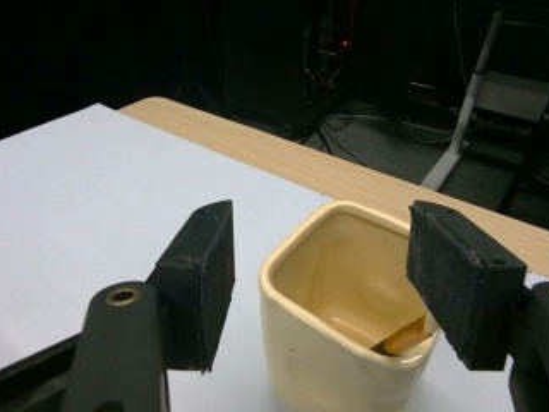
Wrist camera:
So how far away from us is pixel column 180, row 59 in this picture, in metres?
1.440 metres.

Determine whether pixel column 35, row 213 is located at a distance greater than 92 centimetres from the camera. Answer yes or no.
No.

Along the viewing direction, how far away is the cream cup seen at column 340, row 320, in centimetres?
26.3 centimetres.

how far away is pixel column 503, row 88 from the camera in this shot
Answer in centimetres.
134.7 centimetres.

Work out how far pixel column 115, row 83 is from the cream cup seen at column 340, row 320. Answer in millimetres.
1504 millimetres.

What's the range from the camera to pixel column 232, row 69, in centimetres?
160.0 centimetres.

